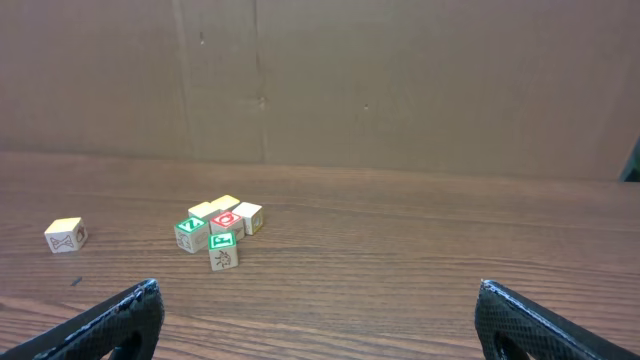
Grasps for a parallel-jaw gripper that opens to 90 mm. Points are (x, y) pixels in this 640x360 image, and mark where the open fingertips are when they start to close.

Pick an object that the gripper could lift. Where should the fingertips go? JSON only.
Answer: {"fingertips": [[38, 254], [98, 228]]}

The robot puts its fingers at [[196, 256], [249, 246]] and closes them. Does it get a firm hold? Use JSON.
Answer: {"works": true}

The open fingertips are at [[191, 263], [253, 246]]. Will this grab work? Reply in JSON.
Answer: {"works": true}

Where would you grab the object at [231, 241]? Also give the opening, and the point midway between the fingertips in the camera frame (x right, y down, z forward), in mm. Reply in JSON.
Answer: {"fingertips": [[200, 261], [246, 251]], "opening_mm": 52, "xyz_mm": [-110, 92, 381]}

